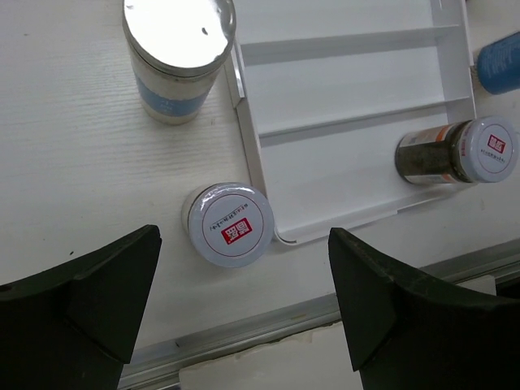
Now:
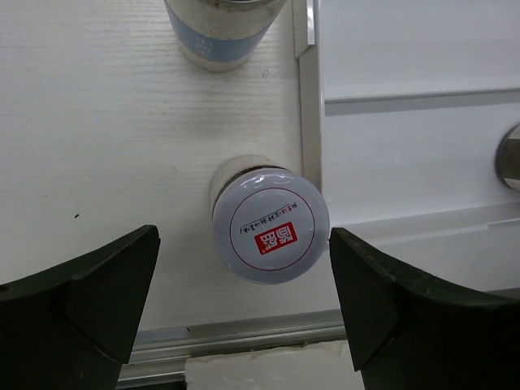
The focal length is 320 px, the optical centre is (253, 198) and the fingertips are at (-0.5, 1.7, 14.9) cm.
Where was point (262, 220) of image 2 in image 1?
[225, 219]
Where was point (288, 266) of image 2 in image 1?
[249, 250]
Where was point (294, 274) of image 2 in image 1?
[254, 256]
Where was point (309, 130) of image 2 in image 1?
[252, 158]
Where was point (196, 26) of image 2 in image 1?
[162, 93]
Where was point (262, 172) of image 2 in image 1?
[219, 185]
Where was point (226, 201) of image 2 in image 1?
[196, 209]
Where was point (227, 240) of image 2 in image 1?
[202, 237]
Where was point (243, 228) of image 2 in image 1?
[212, 226]
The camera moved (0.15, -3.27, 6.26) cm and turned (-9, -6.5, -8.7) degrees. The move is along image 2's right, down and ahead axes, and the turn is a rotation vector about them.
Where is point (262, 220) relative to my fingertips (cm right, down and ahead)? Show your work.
Match in image 1: (225, 219)
Lens distortion: small
Without the rotation = (225, 219) rotated by (9, 6.5, 8.7) degrees = (262, 167)
Shift in y = 167 - 220 = -53 px
Pixels from centre = 167 - 198 = -31 px
Depth = (focal length × move down - pixels from centre × move ahead) / shift = (320 × (-3.27) - (-31) × 6.26) / (-53) = (-1046.4 - (-194.06)) / (-53) = -852.34 / (-53) = 16.1 cm
Right of the camera = (x - centre x) × depth / focal length = (262 - 253) × 16.1 / 320 = 0.5 cm
Down from the camera = (y - centre y) × depth / focal length = (220 - 198) × 16.1 / 320 = 1.1 cm
Offset = (right, down, depth) - fingertips = (0.5, 1.1, 16.1) - (-0.5, 1.7, 14.9) = (1.0, -0.6, 1.2) cm
Between the fingers? maybe
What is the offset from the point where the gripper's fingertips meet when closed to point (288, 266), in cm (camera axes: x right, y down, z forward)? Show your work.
Match in image 1: (249, 250)
Lens distortion: small
Without the rotation = (249, 250) rotated by (9, 6.5, 8.7) degrees = (281, 201)
Shift in y = 201 - 266 = -65 px
Pixels from centre = 201 - 198 = 3 px
Depth = (focal length × move down - pixels from centre × move ahead) / shift = (320 × (-3.27) - 3 × 6.26) / (-65) = (-1046.4 - 18.78) / (-65) = -1065.18 / (-65) = 16.4 cm
Right of the camera = (x - centre x) × depth / focal length = (288 - 253) × 16.4 / 320 = 1.8 cm
Down from the camera = (y - centre y) × depth / focal length = (266 - 198) × 16.4 / 320 = 3.5 cm
Offset = (right, down, depth) - fingertips = (1.8, 3.5, 16.4) - (-0.5, 1.7, 14.9) = (2.3, 1.8, 1.5) cm
Between the fingers? no
